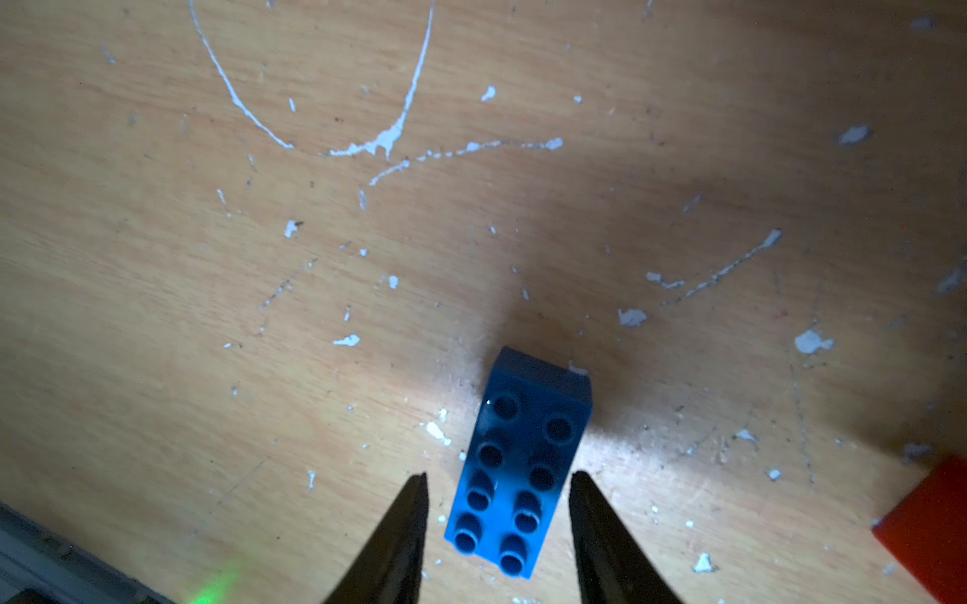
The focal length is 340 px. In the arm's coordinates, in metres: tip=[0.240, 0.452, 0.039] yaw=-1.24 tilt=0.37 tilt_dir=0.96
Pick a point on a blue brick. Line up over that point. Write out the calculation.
Blue brick: pixel (522, 418)
Where the gripper would land: (497, 473)
Error right in the image ≈ 0.007 m
Error up in the image ≈ 0.017 m
Image right, in the arm's axes = (cos(yaw), sin(yaw)) = (cos(-1.24), sin(-1.24)) = (0.325, -0.946)
Image up, in the arm's axes = (-sin(yaw), cos(yaw)) = (0.946, 0.325)
Move = error right × image right + error up × image up = 0.007 × (0.325, -0.946) + 0.017 × (0.946, 0.325) = (0.018, -0.001) m
Goal = tip + move = (0.240, 0.452) + (0.018, -0.001) = (0.258, 0.451) m
Distance to move = √(0.018² + (-0.001)²) = 0.018 m
Lined up already (within 0.02 m)? 0.018 < 0.02, so yes
